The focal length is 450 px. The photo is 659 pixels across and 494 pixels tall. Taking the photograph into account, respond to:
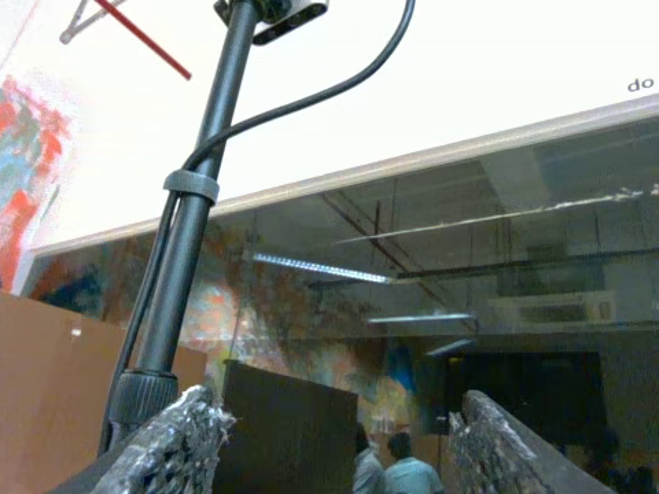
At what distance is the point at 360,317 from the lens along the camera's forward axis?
405.6cm

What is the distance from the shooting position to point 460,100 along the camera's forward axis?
1.401 meters

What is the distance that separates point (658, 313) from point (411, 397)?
1.889 meters

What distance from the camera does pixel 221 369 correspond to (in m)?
1.375

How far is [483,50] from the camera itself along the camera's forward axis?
141.2 centimetres

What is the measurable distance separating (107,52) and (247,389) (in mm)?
2302

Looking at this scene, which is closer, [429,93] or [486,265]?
[429,93]

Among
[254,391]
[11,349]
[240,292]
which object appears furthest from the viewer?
[240,292]

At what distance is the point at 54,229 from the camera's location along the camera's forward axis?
2219mm

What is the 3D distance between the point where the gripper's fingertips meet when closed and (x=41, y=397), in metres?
1.080

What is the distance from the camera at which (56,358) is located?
3.213ft

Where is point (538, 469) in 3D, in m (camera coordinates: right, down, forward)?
(0.029, 0.031, 0.060)

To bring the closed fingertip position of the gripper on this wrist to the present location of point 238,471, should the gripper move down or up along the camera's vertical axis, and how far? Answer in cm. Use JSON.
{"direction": "down", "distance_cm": 60.7}

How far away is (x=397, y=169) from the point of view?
1485 millimetres

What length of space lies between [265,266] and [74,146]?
1.669m

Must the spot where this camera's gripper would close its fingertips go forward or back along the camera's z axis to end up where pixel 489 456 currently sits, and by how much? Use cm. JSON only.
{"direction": "back", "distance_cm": 1.9}

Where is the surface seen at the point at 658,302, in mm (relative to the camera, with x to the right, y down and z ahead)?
(1918, 324, 2527)

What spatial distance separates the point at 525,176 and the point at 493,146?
1.052 metres

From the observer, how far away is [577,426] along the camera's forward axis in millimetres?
2638

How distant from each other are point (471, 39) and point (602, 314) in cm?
201.7

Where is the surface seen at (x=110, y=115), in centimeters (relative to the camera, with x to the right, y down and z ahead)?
(-115.5, -69.3, 237.1)

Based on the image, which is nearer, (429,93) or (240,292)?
(429,93)

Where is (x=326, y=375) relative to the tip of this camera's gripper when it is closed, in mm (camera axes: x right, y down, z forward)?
(-29, 1117, 3911)

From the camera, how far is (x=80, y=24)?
2.548m

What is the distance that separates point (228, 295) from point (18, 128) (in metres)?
1.644

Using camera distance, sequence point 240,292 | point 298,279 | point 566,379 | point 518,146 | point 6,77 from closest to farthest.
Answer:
point 518,146 → point 6,77 → point 566,379 → point 240,292 → point 298,279

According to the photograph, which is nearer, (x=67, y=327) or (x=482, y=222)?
(x=67, y=327)
